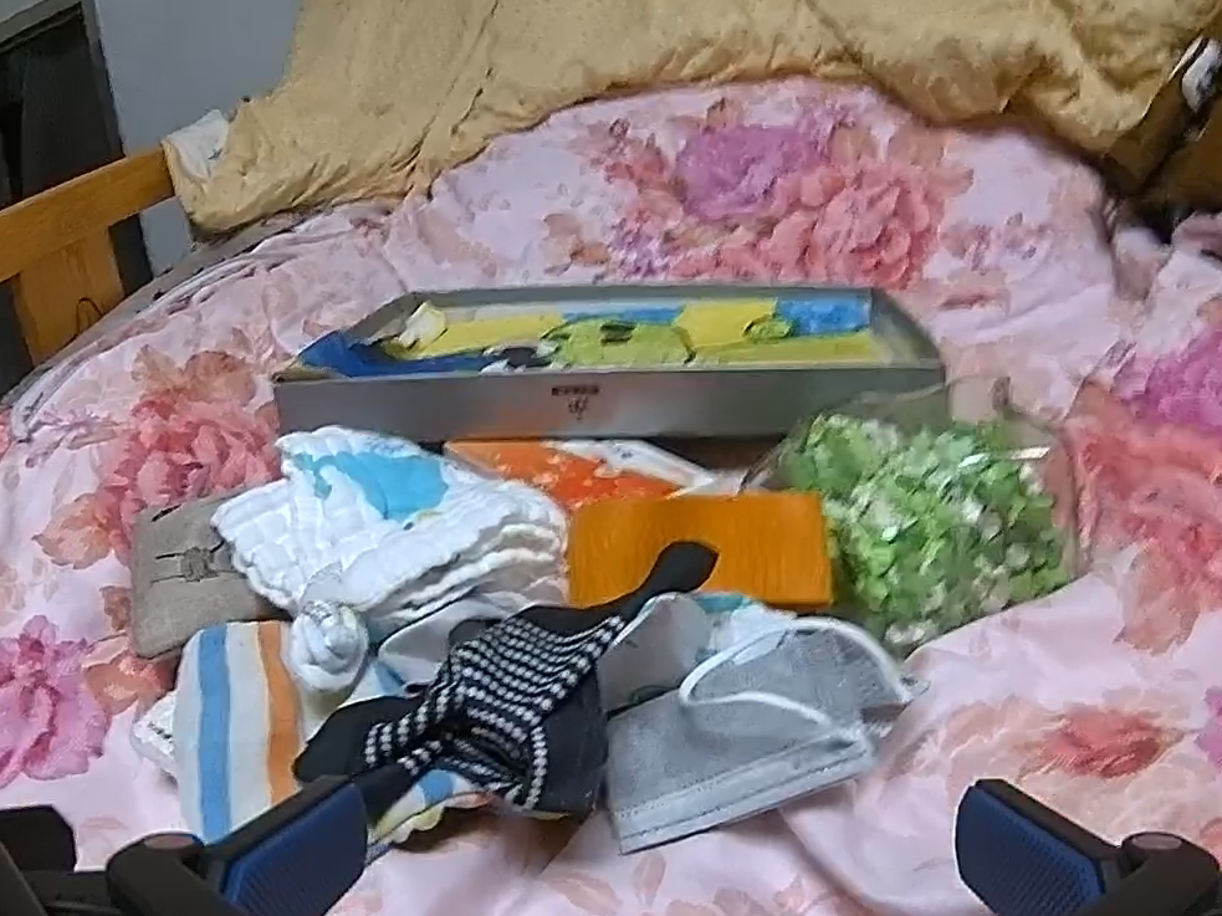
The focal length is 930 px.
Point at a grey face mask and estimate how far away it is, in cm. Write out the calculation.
Location: (785, 712)
Edge pixels: (722, 651), (784, 803)
Size in pixels = √((784 - 722)² + (803 - 651)²) = 164 px
Actual size ≈ 5.1 cm
Distance = focal length × actual size / size in pixels = 930 × 5.1 / 164 = 28.9 cm
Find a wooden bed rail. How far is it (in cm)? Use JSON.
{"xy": [52, 241], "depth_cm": 63.4}
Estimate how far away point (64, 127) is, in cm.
141.0
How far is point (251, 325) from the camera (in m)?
0.578
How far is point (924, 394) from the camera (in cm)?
42.5
